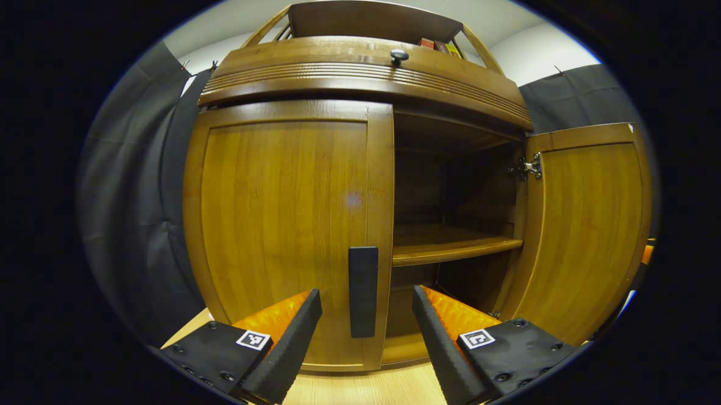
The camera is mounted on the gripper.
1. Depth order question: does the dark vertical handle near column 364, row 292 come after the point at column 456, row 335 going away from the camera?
yes
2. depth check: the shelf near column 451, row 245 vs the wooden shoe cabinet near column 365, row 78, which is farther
the shelf
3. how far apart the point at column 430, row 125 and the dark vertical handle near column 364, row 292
0.286 metres
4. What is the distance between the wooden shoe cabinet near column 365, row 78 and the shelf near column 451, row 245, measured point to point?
0.305 metres
